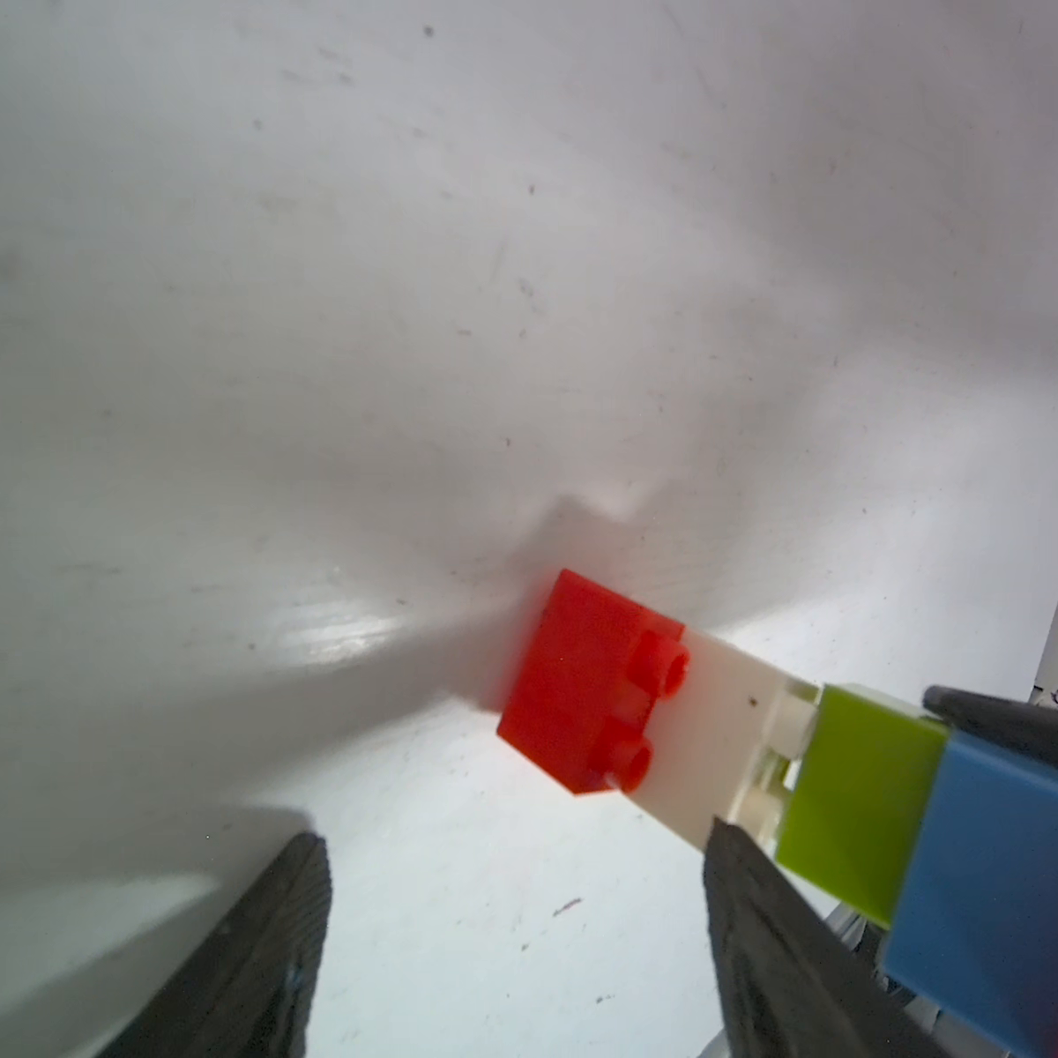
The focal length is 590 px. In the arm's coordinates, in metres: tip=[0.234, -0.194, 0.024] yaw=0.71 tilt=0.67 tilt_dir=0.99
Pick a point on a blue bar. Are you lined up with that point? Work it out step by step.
Blue bar: pixel (1002, 881)
Spot straight below the gripper: (461, 788)
Gap right in the picture ≈ 0.044 m
Gap up in the picture ≈ 0.010 m, after correcting for the viewing angle (in raw pixels, the point is below the landing spot)
Picture right, in the arm's axes = (cos(yaw), sin(yaw)) = (cos(0.71), sin(0.71)) = (0.758, 0.652)
Picture up, in the arm's axes = (-sin(yaw), cos(yaw)) = (-0.652, 0.758)
Move = gap right × picture right + gap up × picture up = 0.044 × (0.758, 0.652) + 0.010 × (-0.652, 0.758) = (0.027, 0.036) m
New position = tip + move = (0.234, -0.194) + (0.027, 0.036) = (0.261, -0.158) m
Length of the move = √(0.027² + 0.036²) = 0.045 m
Lined up (within 0.02 m)? 0.045 ≥ 0.02, so no
